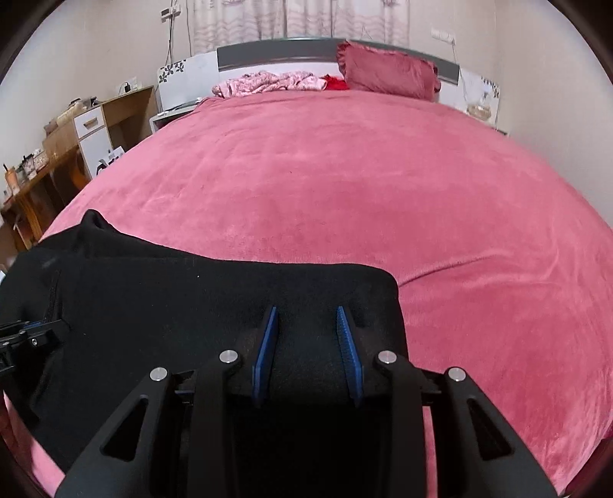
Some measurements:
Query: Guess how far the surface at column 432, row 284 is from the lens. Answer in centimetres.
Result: 15.1
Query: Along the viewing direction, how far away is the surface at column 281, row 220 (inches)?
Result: 8.0
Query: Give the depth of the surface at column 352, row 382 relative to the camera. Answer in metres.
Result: 0.072
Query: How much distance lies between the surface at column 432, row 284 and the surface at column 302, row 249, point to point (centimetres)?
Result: 10.0
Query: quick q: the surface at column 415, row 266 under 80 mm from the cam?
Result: nope
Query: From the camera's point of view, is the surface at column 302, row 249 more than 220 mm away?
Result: nope
